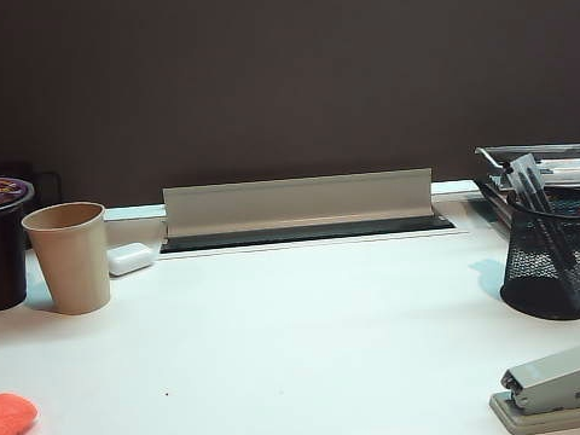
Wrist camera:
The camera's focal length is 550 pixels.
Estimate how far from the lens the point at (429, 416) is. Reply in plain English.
Depth: 0.373 meters.
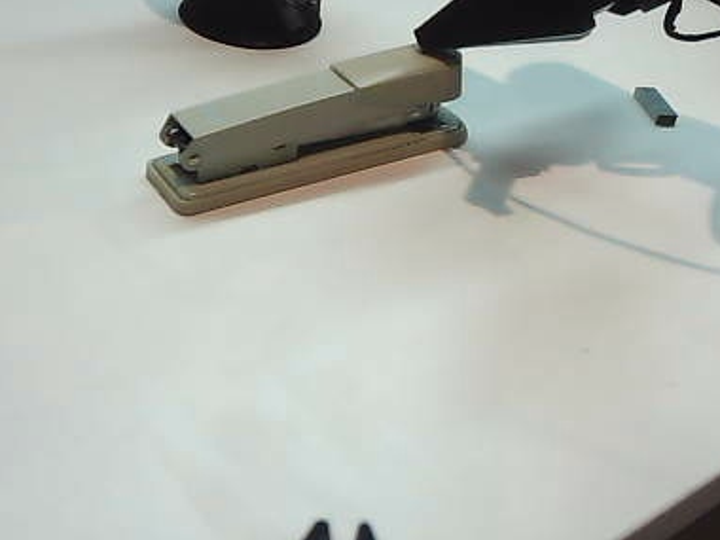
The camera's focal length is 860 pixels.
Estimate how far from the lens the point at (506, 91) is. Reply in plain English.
Depth: 0.486 meters.
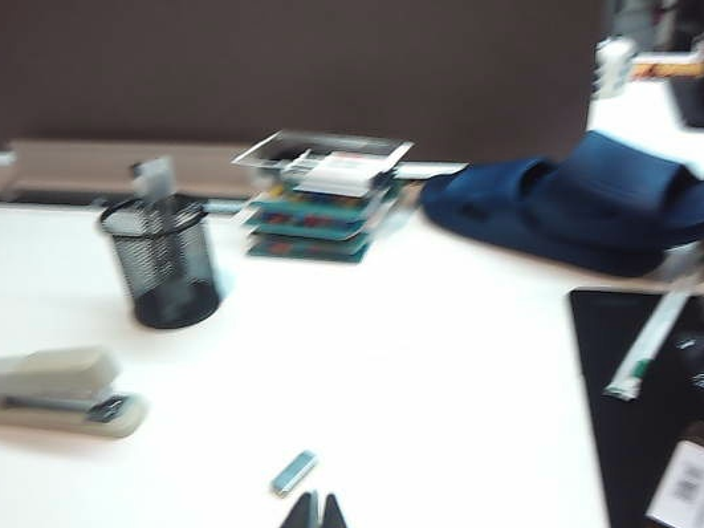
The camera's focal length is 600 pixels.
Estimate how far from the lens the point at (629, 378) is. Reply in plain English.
Depth: 0.438 meters.
